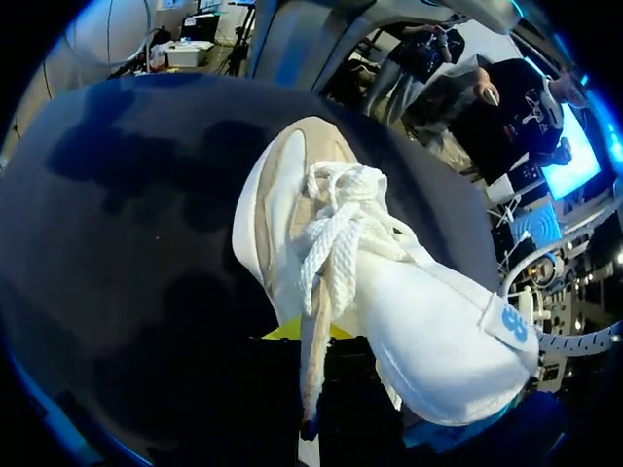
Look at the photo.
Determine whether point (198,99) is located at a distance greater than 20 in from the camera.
No

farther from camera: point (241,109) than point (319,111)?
No

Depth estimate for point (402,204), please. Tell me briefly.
Close to 13 in.

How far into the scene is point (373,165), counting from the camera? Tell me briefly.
About 14 in.

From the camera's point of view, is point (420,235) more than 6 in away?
Yes

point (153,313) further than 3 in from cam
Yes

